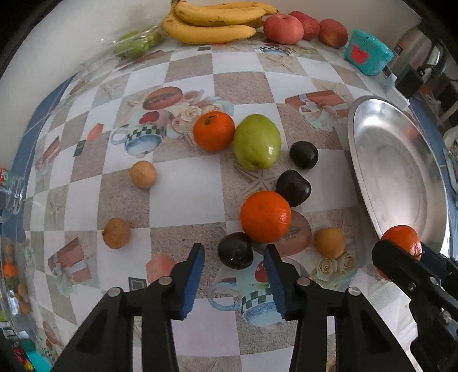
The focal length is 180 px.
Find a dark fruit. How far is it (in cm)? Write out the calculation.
Position in the image: (291, 186)
Endpoints: (280, 175), (305, 200)
Size in the image = sqrt((305 - 280)^2 + (200 - 175)^2) = 35 px
Physical size ≈ 2.7 cm
Distance from the camera = focal length * physical size / size in the image = 180 * 2.7 / 35 = 13.9 cm
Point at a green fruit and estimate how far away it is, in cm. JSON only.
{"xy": [256, 144], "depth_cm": 12.2}
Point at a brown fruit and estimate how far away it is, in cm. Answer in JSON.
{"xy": [116, 231], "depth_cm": 11.9}
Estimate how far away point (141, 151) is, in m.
0.160
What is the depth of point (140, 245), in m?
0.136
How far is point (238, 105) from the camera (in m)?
0.170
